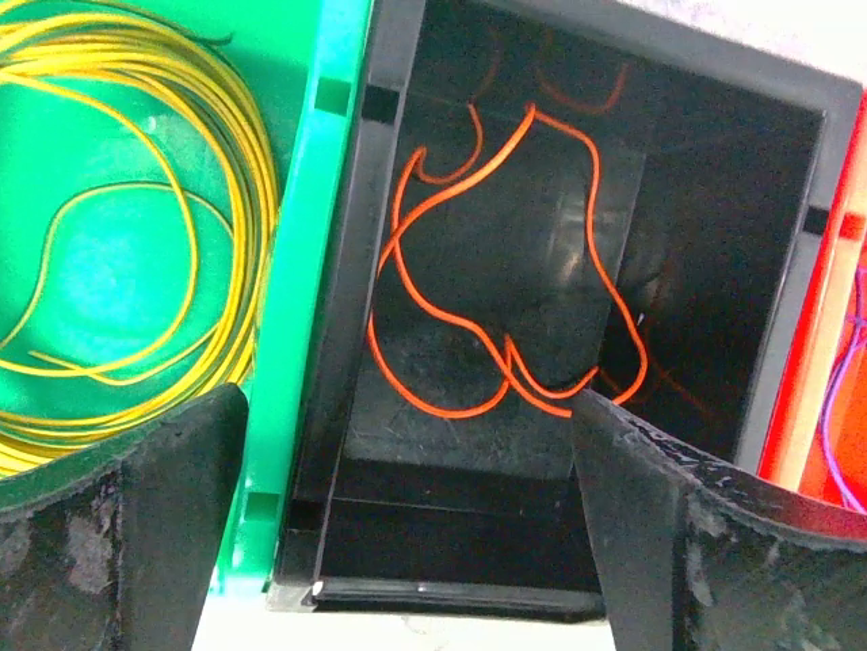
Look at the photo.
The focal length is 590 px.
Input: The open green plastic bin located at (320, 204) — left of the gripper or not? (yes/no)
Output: yes
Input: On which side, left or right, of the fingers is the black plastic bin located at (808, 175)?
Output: right
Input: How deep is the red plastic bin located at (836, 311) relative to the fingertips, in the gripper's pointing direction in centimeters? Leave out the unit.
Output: 1.3
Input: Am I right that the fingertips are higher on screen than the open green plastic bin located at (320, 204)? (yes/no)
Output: no
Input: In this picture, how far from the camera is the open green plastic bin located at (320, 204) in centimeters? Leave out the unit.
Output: 11.2
